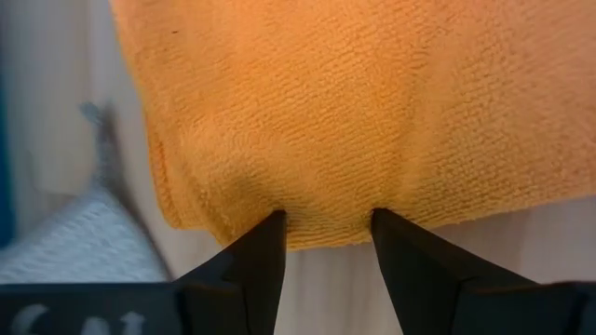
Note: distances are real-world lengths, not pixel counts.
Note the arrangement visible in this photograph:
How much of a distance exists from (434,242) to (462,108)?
4.5 centimetres

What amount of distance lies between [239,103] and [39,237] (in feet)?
0.404

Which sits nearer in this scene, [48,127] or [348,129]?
[348,129]

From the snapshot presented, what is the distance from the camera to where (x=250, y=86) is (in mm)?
110

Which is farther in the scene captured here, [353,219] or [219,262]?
[353,219]

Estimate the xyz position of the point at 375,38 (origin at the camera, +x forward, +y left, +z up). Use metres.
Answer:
(0.099, -0.025, 0.043)

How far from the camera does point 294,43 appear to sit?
0.345ft

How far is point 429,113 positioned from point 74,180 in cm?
15.6

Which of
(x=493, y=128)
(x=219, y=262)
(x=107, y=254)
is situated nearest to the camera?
(x=219, y=262)

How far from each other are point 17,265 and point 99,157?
0.072m

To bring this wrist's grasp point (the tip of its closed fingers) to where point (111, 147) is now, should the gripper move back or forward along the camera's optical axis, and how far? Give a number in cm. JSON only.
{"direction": "forward", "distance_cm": 2.3}

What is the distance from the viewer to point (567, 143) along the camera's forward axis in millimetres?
88

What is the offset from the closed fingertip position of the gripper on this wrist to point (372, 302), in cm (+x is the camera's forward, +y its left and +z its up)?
(0.3, -1.7, -3.1)

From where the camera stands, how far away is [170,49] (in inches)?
4.51

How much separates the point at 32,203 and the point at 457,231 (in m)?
0.194

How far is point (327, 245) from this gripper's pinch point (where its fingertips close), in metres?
0.009

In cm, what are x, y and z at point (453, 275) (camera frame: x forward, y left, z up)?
(6.0, -3.1, -2.1)

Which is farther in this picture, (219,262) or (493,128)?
(493,128)

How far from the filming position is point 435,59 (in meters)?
0.095

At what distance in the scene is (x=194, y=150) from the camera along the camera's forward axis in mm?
115

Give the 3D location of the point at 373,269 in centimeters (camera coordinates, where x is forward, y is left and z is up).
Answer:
(11.1, -2.7, -3.7)

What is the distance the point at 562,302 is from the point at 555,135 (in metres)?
0.073

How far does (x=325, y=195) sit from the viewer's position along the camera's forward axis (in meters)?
0.108

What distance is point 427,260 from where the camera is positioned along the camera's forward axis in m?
0.068

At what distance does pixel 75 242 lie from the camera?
0.454 feet

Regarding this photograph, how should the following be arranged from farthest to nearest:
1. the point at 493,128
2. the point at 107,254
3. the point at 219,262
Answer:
the point at 107,254 → the point at 493,128 → the point at 219,262

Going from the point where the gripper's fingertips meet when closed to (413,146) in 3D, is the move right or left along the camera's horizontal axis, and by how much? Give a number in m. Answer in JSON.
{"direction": "right", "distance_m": 0.027}
